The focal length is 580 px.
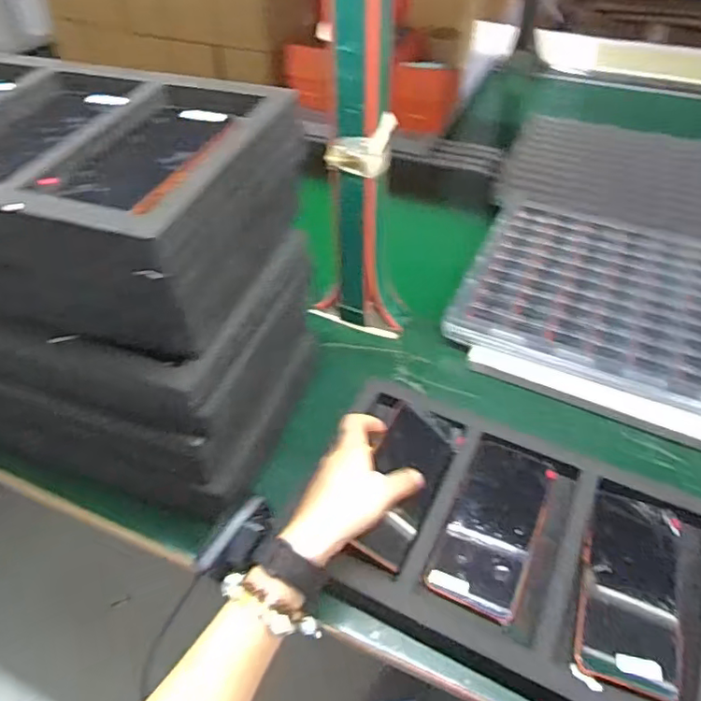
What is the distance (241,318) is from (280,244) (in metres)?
0.09

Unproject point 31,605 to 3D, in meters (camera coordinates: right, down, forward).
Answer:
(-0.711, 0.567, 1.282)

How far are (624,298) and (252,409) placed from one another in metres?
0.49

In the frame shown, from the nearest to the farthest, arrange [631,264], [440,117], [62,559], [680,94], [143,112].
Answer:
[143,112] → [631,264] → [440,117] → [62,559] → [680,94]

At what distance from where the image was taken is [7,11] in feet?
4.95

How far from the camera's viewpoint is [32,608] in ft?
4.20

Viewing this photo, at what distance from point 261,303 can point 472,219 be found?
62.2 centimetres

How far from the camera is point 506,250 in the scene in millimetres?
792

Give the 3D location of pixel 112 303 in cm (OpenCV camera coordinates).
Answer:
(-16.6, -3.3, 40.2)

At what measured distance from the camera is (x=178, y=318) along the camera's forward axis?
0.41 metres

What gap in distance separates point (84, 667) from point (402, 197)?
1.18m

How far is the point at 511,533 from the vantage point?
0.52m

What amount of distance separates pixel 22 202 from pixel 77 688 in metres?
1.22

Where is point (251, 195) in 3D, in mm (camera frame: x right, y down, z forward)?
(-78, -123, 456)

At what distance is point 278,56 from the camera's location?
1.12m

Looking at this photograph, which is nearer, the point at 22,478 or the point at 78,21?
the point at 22,478

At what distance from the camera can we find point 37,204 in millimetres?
375

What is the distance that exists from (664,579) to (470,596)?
6.69 inches

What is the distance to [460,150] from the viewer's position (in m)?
1.09

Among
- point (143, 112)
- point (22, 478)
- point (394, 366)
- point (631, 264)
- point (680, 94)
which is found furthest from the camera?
point (680, 94)

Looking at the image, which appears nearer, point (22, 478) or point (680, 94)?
point (22, 478)

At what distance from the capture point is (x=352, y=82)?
1.731 feet

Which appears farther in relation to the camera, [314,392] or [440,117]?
[440,117]
